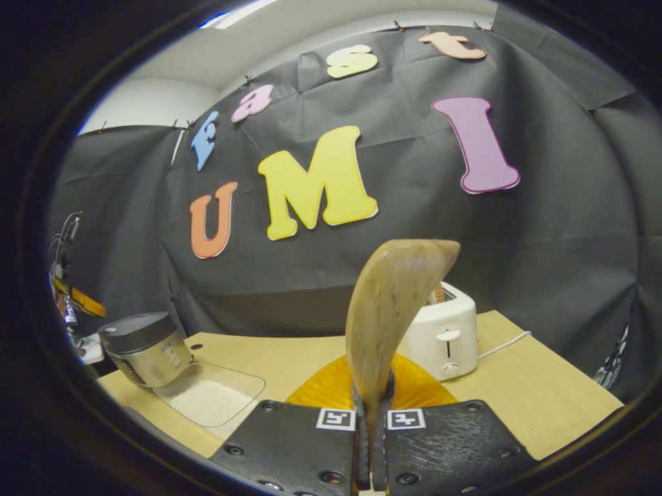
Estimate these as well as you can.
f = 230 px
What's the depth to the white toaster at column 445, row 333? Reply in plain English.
Roughly 26.7 centimetres from the viewpoint.
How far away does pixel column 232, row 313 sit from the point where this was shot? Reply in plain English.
Depth: 77.0 centimetres.
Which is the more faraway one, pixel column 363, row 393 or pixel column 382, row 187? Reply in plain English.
Pixel column 382, row 187.
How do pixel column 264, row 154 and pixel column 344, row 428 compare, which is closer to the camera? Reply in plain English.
Pixel column 344, row 428, by the look of it.
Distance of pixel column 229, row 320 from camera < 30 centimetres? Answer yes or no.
No
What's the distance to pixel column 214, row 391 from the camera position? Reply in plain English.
I'd estimate 35.4 centimetres.
